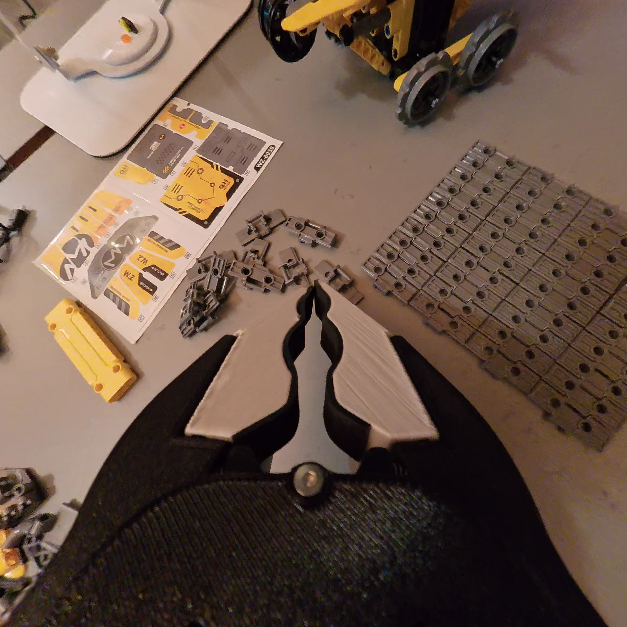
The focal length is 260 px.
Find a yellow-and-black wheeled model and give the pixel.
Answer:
[390,44]

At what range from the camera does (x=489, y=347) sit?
148 millimetres

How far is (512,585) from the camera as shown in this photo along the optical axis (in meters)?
0.040

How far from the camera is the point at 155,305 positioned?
0.635 feet

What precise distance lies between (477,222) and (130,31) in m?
0.363

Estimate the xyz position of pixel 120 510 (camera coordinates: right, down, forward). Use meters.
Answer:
(-0.037, 0.038, 0.051)

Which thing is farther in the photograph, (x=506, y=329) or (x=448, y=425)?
(x=506, y=329)

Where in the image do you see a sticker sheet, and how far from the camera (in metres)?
[152, 217], 0.214 metres

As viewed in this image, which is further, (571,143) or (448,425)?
(571,143)

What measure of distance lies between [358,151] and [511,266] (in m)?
0.134

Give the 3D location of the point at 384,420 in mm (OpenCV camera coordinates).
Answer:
(18, 27, 68)

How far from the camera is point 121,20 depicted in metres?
0.250

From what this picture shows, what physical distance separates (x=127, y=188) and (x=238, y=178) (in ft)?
0.329

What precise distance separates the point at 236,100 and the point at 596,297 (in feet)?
0.976

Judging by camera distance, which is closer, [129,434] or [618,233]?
[129,434]

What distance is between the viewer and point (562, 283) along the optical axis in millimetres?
148

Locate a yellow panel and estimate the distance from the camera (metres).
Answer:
(89, 349), 0.183 metres

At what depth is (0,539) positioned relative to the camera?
0.163 m

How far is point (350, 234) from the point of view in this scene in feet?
0.604

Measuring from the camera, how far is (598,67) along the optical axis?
0.183 meters
